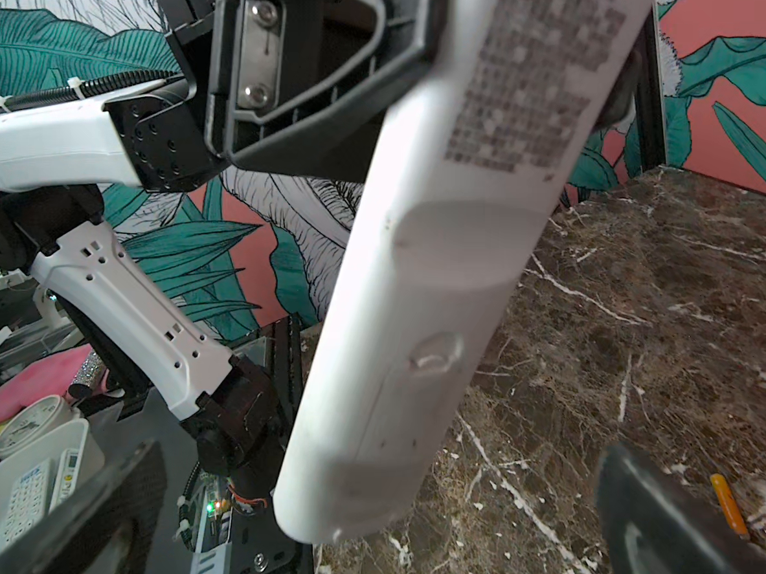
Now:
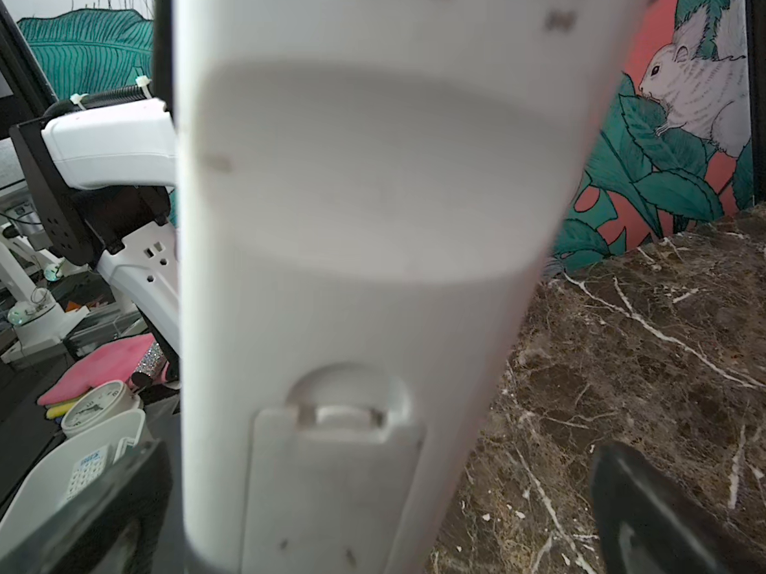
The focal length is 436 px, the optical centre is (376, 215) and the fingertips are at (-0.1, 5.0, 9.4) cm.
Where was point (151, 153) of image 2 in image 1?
[85, 152]
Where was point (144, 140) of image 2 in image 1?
[78, 139]
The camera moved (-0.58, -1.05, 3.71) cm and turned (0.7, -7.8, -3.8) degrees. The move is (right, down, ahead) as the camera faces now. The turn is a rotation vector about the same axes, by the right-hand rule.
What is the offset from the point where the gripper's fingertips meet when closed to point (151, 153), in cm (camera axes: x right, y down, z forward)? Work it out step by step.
In image 1: (85, 152)
Lens distortion: small
Without the rotation = (85, 152) rotated by (-0.7, 7.8, 3.8) degrees = (169, 146)
Shift in x = 169 - 151 = 18 px
Pixels from centre = 169 - 376 = -207 px
Depth = (focal length × move right - pixels from centre × move ahead) / shift = (436 × (-0.58) - (-207) × 3.71) / 18 = (-252.88 - (-767.97)) / 18 = 515.09 / 18 = 28.6 cm
Right of the camera ≈ -14.8 cm
Down from the camera ≈ -3.8 cm
From the fingertips = (right, down, depth) - fingertips = (-14.8, -3.8, 28.6) - (-0.1, 5.0, 9.4) = (-14.7, -8.8, 19.2) cm
Between the fingers? no
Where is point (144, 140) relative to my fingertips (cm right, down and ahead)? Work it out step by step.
In image 1: (78, 139)
Lens distortion: small, but non-square pixels can throw off triangulation
Estimated depth ≈ 29.2 cm
Right of the camera ≈ -15.6 cm
Down from the camera ≈ -4.7 cm
From the fingertips = (right, down, depth) - fingertips = (-15.6, -4.7, 29.2) - (-0.1, 5.0, 9.4) = (-15.5, -9.7, 19.8) cm
Between the fingers? no
